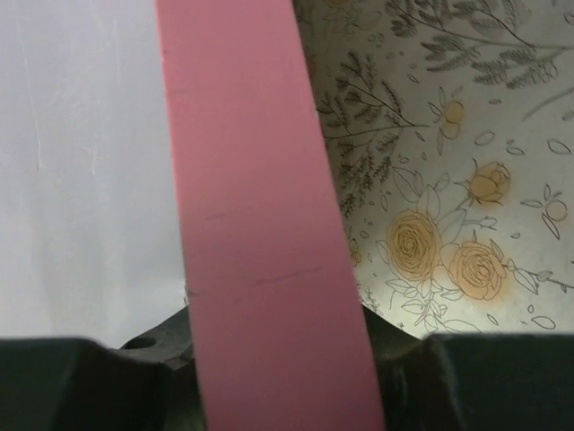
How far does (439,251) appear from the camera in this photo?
0.194 meters

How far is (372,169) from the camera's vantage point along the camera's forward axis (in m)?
0.236

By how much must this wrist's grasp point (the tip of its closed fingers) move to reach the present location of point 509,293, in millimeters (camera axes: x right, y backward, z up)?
(97, -14, -13)

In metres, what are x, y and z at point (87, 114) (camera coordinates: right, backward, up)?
(-0.260, -0.499, 0.132)

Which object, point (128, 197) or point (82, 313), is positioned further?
point (82, 313)

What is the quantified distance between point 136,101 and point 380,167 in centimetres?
40.6

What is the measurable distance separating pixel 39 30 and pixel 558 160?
51.5 centimetres

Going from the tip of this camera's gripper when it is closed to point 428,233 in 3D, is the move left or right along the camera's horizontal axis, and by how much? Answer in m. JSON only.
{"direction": "right", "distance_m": 0.076}

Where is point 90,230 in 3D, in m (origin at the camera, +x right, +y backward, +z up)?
(-0.300, -0.583, -0.023)

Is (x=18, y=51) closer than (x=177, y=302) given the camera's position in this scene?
Yes

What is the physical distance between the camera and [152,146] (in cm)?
55.8

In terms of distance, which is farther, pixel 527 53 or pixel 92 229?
pixel 92 229

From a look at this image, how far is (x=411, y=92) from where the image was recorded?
0.205 m

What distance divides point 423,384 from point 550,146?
0.144 metres

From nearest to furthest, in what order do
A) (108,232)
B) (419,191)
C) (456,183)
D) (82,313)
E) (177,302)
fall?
(456,183)
(419,191)
(108,232)
(82,313)
(177,302)

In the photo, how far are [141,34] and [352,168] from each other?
374 millimetres

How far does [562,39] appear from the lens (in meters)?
0.140

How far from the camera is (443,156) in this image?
0.621 feet

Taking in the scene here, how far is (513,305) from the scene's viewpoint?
161 mm

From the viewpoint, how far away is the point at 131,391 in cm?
4.1

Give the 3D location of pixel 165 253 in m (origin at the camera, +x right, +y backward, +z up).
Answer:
(-0.210, -0.664, -0.066)

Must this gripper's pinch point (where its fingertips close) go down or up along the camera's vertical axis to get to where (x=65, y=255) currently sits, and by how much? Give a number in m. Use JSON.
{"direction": "down", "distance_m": 0.041}

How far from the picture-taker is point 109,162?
54.3cm

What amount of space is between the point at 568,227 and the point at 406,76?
10.9 cm

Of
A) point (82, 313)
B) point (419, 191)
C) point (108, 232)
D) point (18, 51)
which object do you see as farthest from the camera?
point (82, 313)

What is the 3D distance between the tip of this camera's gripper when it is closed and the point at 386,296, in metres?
0.107

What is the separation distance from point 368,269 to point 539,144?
0.403ft
